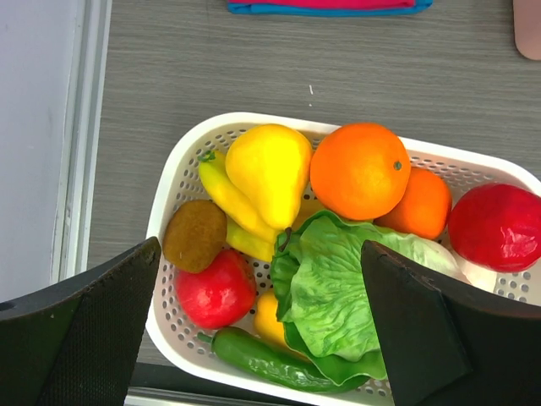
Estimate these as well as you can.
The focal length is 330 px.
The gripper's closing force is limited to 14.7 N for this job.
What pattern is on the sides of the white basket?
Rows of small holes
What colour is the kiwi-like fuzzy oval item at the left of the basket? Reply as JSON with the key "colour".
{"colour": "brown"}
Okay so which is closer to the fingers, the yellow pear at column 270, row 169 or the green pepper at column 270, row 360?
The yellow pear
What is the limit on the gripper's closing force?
14.7 N
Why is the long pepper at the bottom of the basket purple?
The long pepper at the bottom of the basket is green, not purple.
